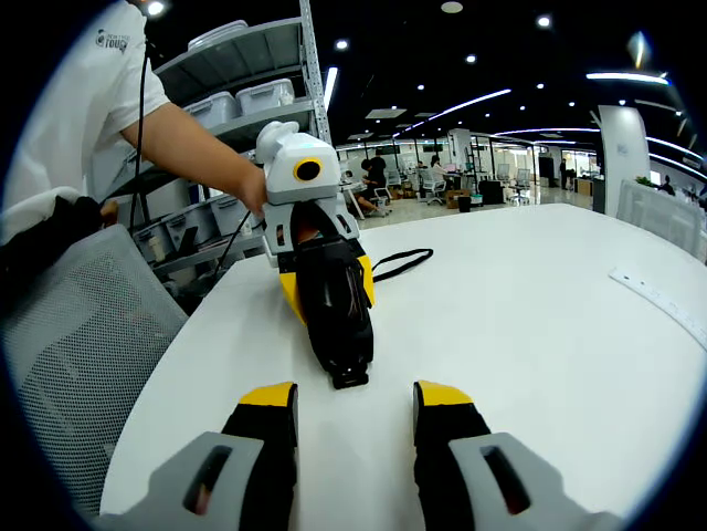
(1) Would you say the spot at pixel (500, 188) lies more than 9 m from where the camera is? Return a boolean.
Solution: false
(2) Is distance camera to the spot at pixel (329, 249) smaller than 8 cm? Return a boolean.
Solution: false
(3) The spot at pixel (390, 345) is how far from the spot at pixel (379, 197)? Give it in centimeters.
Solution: roughly 446.3 cm
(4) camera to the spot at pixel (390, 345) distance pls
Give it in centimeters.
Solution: Maybe 17.8 cm.
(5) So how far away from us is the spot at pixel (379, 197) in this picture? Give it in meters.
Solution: It's roughly 4.351 m from the lens.
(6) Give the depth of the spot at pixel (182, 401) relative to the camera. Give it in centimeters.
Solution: Looks like 13.2 cm.
